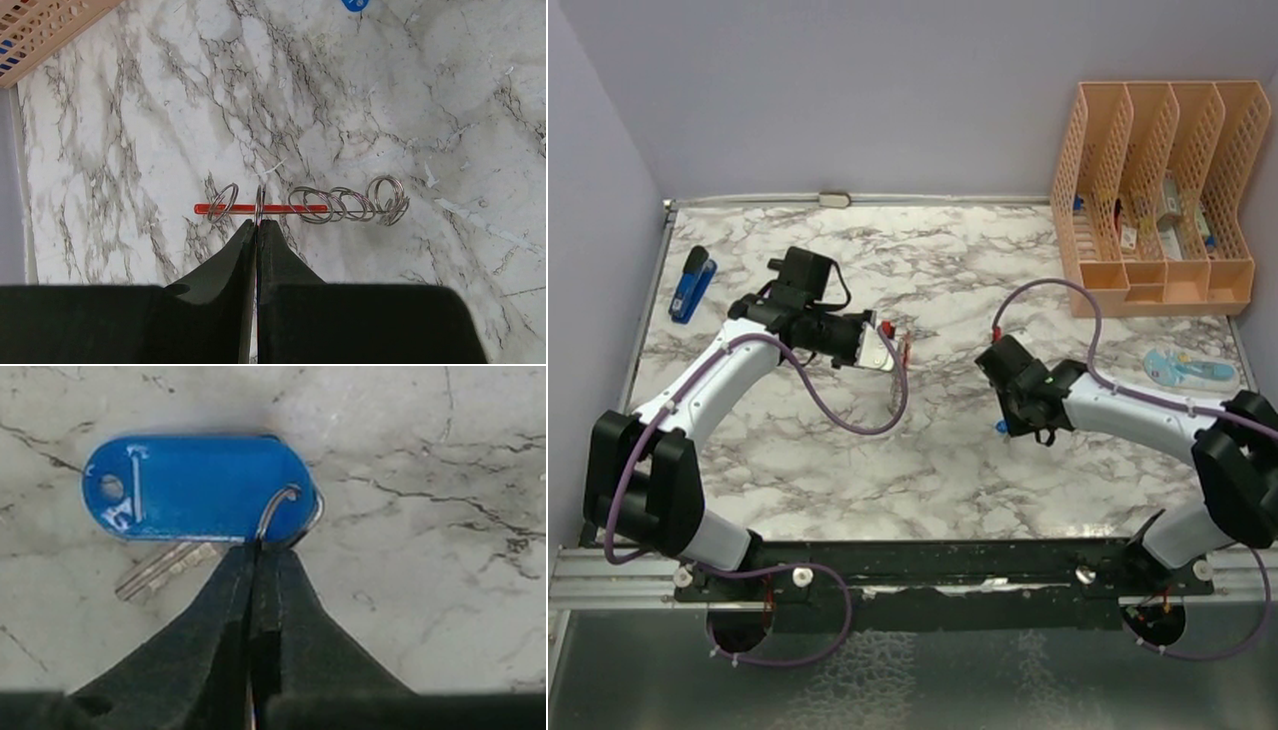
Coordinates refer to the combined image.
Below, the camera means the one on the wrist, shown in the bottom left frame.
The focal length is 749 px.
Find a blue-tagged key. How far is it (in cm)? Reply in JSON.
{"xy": [198, 486], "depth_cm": 15.7}
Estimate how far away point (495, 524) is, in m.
0.177
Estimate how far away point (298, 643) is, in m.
0.094
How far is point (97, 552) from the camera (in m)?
0.167
